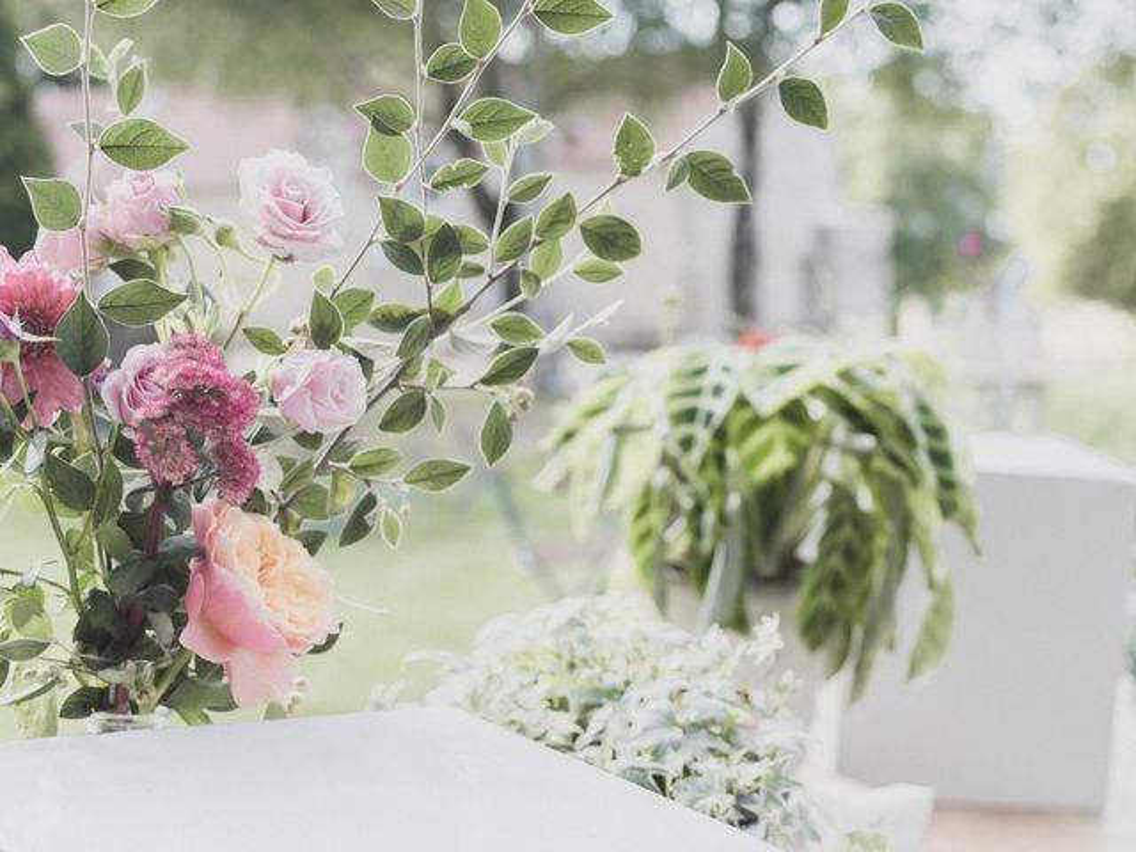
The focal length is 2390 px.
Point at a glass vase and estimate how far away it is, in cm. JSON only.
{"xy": [128, 721], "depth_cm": 125.2}
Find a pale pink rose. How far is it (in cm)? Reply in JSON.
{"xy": [254, 602], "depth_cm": 121.6}
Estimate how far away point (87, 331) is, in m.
1.21
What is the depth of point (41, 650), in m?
1.23
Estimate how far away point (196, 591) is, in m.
1.22
